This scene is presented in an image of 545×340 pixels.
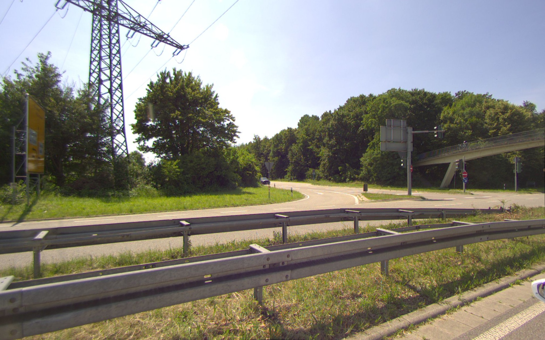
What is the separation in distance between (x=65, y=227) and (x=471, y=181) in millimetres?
54847

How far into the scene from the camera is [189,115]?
24.7 m

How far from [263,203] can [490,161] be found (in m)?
48.9

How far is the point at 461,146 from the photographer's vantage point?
43.3 meters

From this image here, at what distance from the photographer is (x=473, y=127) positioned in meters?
53.2

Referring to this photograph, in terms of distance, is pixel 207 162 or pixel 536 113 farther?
pixel 536 113

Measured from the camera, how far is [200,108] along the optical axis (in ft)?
86.3

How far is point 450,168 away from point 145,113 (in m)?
46.9

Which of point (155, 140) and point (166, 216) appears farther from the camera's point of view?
point (155, 140)

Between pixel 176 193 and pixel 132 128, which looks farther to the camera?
pixel 132 128

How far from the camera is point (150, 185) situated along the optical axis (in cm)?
2055

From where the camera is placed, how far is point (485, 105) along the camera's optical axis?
54792 mm

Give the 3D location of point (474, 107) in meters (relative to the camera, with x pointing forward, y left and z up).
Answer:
(54.03, -38.68, 12.01)

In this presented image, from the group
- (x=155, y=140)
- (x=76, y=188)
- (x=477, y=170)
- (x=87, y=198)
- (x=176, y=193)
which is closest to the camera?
(x=87, y=198)

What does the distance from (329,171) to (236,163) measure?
42.3 meters

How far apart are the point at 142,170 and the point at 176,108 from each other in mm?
6649

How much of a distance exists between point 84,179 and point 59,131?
145 inches

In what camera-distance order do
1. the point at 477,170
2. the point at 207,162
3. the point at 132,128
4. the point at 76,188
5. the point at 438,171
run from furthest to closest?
the point at 438,171 → the point at 477,170 → the point at 132,128 → the point at 207,162 → the point at 76,188

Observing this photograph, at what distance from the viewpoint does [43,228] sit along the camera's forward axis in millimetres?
8603

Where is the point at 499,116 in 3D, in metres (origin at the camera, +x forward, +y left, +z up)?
(51.24, -41.20, 9.82)

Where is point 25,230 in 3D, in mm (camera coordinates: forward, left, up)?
(8404, 7499, -1691)

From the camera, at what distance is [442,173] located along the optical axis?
47.7 meters

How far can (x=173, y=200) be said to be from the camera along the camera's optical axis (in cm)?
1716
